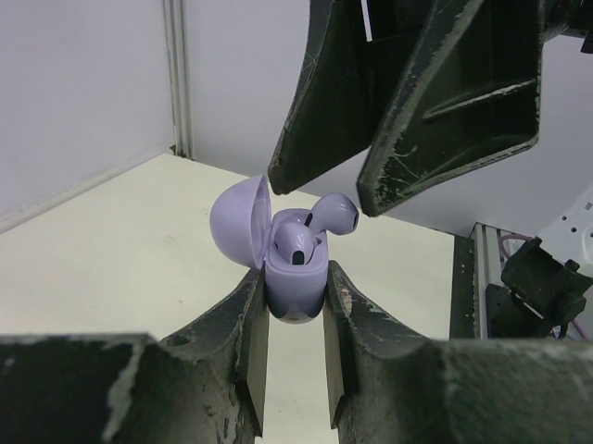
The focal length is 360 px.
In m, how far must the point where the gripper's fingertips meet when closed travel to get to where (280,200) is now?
0.616

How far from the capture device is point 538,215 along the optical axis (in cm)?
72.0

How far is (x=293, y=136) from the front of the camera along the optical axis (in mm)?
151

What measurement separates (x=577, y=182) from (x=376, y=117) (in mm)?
678

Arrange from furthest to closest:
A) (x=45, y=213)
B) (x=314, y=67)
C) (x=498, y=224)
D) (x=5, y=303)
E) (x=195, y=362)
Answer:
(x=498, y=224) > (x=45, y=213) > (x=5, y=303) > (x=314, y=67) > (x=195, y=362)

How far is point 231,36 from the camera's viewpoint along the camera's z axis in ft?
2.492

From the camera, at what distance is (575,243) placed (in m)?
0.404

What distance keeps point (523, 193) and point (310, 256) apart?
74.1 centimetres

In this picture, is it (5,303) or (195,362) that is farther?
(5,303)

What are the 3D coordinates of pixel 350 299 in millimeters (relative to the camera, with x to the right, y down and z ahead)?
(14, 22, 102)

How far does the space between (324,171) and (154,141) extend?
79.3 centimetres

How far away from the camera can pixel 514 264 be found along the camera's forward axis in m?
0.452

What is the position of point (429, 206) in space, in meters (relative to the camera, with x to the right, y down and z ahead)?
(0.279, -0.032, 0.792)

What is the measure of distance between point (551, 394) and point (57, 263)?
0.635 metres

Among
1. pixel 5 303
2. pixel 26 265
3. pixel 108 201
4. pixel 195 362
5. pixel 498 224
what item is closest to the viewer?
pixel 195 362

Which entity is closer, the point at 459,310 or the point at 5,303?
the point at 5,303

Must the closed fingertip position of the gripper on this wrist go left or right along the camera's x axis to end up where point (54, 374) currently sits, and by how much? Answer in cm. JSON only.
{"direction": "left", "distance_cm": 2.0}

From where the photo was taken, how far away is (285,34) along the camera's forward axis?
2.357 ft

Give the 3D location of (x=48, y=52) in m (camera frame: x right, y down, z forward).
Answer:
(-0.404, -0.269, 0.569)

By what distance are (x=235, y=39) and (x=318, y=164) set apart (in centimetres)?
71.2

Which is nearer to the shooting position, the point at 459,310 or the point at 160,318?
the point at 160,318

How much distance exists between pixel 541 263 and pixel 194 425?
484mm

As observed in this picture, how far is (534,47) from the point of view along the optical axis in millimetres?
122

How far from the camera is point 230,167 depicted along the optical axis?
0.932 meters

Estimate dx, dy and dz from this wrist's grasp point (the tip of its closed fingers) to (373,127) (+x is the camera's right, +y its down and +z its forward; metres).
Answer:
(0.039, -0.067, 0.034)

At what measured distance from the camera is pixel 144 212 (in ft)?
2.196

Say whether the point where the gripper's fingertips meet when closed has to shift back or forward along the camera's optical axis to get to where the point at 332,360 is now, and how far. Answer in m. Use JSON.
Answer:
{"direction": "back", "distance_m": 0.043}
